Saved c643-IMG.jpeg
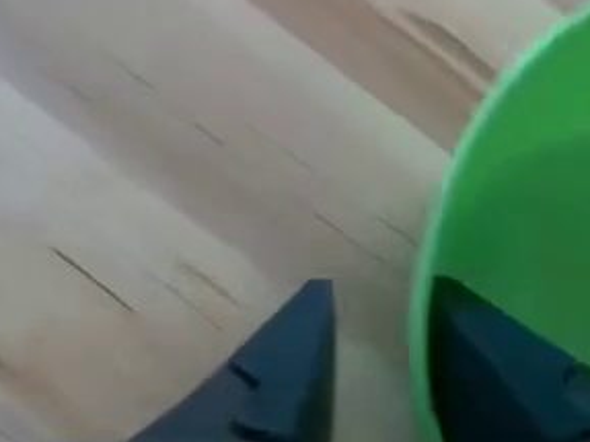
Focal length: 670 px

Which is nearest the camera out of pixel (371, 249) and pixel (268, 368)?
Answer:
Pixel (268, 368)
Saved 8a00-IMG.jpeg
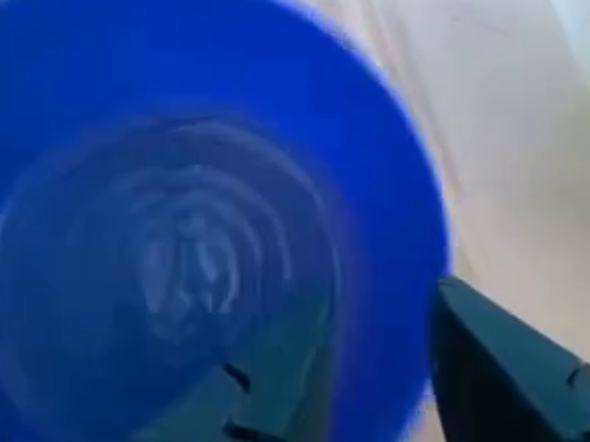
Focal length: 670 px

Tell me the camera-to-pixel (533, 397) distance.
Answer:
6.7 cm
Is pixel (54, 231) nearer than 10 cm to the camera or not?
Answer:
No
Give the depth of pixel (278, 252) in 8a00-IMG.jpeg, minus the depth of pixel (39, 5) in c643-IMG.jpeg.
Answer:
3.2 cm
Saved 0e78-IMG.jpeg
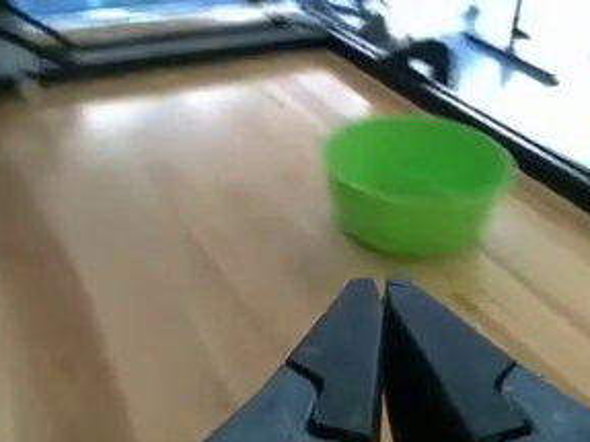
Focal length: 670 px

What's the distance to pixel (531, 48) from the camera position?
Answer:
350.3 cm
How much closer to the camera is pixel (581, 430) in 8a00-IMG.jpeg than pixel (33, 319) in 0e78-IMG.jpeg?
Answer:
28.8 cm
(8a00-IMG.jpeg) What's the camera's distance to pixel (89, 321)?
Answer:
16.2 cm
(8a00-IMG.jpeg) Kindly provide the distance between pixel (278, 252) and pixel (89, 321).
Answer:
4.8 cm
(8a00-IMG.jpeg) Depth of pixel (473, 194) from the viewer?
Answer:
18.0 cm
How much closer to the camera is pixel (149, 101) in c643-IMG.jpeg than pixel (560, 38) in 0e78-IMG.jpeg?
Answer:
345.1 cm
